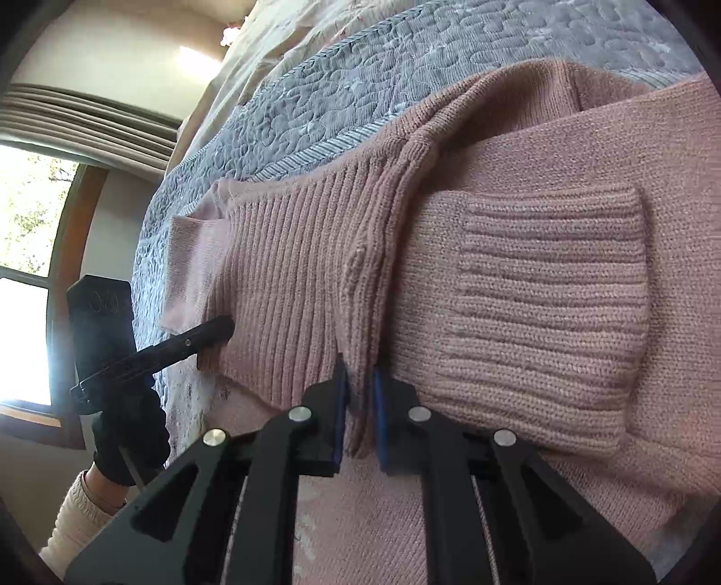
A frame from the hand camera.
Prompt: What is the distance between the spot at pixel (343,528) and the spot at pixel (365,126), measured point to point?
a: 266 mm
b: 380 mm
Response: a

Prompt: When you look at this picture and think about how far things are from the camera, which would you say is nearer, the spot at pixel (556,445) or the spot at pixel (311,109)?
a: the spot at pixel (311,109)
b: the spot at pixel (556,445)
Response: b

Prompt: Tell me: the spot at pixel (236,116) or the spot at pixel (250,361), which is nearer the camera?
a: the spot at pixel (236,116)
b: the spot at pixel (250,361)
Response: b

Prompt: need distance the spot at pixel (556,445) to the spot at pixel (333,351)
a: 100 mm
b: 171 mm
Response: a

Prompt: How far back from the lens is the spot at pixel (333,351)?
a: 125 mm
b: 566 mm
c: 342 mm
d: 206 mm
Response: a

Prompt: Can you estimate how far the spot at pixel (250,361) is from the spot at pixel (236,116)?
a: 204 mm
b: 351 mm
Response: b

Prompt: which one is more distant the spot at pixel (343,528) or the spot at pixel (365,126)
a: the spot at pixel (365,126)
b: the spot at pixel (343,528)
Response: a

